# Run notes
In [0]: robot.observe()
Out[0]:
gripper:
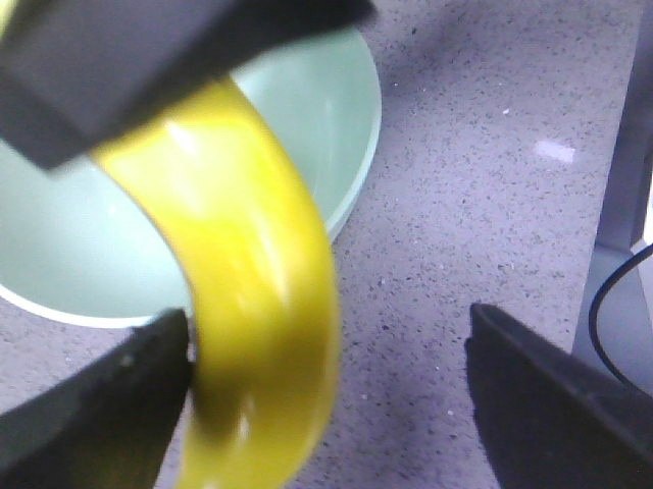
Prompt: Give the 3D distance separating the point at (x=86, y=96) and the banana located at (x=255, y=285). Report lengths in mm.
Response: 47

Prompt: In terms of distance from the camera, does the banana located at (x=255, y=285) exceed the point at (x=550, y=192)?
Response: no

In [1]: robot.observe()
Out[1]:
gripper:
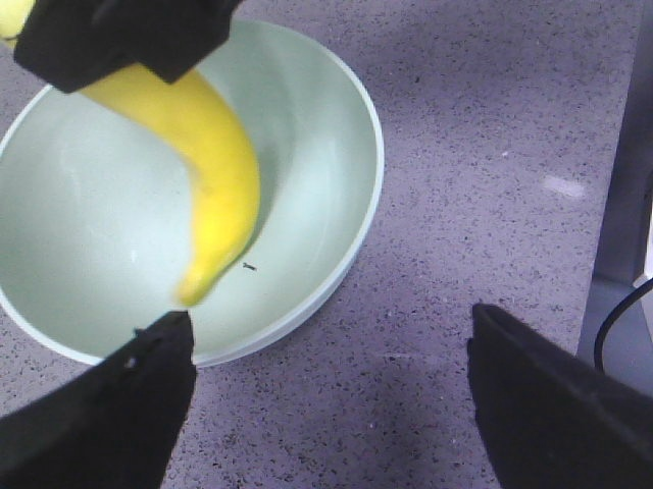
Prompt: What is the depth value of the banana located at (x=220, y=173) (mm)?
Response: 263

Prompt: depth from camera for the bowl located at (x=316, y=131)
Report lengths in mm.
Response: 301

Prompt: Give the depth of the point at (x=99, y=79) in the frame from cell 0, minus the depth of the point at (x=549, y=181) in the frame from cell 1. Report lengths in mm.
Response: -245

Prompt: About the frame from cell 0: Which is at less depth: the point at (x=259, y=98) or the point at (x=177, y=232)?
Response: point at (x=177, y=232)

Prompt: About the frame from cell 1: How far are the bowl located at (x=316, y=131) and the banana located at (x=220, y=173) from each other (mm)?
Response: 69

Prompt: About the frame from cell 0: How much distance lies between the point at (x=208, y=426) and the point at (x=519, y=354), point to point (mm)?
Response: 65

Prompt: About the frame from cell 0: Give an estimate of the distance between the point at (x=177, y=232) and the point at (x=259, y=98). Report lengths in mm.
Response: 223

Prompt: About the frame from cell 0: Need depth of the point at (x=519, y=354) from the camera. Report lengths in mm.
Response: 90

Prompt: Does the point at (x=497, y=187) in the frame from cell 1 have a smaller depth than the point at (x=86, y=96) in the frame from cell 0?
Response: no

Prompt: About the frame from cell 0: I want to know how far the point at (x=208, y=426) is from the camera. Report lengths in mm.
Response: 107

